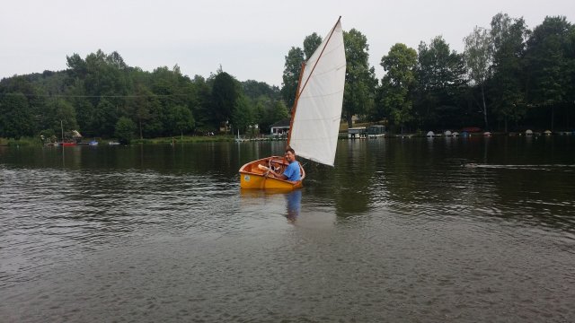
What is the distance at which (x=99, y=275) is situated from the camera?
35.1 feet

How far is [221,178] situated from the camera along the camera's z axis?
30.7 meters

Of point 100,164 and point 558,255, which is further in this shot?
point 100,164

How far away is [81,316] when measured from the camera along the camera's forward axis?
27.7ft

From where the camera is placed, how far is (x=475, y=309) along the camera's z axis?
8.45 m

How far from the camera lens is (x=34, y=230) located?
1584cm

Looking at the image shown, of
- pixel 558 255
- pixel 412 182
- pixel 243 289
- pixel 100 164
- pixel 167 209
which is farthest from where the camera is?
pixel 100 164

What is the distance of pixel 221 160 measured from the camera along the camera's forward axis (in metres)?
50.0

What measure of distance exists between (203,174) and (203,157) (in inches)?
864

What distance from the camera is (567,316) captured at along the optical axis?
8.09m

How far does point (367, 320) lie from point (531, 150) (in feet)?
167

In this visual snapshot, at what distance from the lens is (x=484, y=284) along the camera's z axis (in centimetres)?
964

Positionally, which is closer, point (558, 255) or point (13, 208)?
point (558, 255)

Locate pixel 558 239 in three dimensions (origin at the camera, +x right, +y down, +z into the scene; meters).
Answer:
(8.45, 2.42, 13.20)

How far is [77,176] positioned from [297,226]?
85.4 feet

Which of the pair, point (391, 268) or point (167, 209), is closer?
point (391, 268)

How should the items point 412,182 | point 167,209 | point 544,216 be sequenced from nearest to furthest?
point 544,216 < point 167,209 < point 412,182

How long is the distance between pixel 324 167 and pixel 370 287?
90.6 ft

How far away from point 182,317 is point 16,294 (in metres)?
4.22

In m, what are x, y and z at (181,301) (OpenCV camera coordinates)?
(-2.27, 2.99, 9.01)

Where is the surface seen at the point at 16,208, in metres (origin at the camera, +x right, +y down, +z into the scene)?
(-13.17, 2.29, 20.58)

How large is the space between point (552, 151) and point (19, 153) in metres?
85.1

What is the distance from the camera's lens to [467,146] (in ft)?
208
